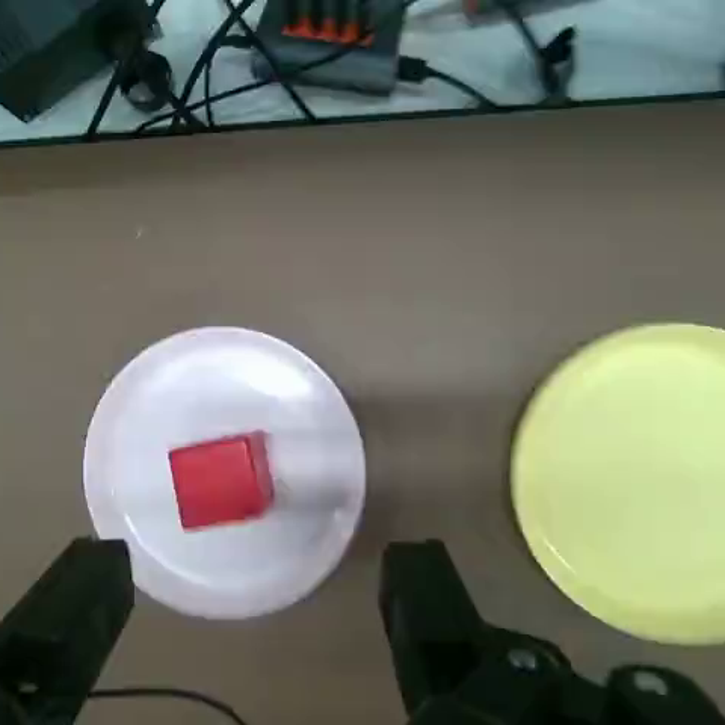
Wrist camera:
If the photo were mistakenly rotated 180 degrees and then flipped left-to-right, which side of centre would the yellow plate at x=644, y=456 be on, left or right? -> right
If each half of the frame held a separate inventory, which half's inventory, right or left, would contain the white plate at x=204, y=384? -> left
